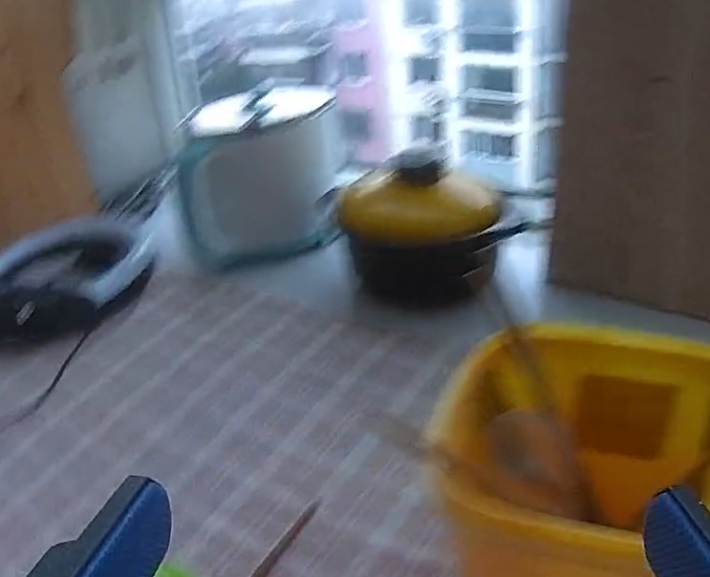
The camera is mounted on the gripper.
Of the point at x=567, y=512 and the point at x=72, y=32, the lower depth value goes to the point at x=567, y=512.
From the lens, the point at x=302, y=447 is about 400 millimetres away.
The extra depth of the point at x=480, y=107 over the point at x=651, y=13 is 256 millimetres.
The estimated depth of the point at x=398, y=345 from the camera is 486 millimetres.
From where the picture was taken, the point at x=32, y=466 is about 401 millimetres away.
